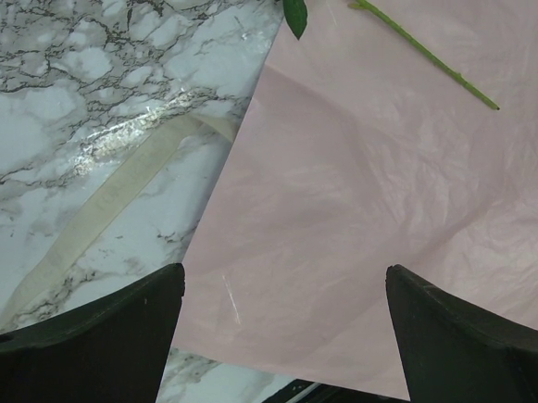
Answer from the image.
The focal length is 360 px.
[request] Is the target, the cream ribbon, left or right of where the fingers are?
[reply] Left.
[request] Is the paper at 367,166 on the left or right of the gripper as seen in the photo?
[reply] Right.
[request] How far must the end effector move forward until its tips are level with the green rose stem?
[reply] 25.6 cm.
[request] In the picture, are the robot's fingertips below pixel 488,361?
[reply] No.
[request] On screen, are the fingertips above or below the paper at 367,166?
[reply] Below.
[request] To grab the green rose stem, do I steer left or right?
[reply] Right.
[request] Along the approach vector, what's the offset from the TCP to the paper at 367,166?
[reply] 19.2 cm.
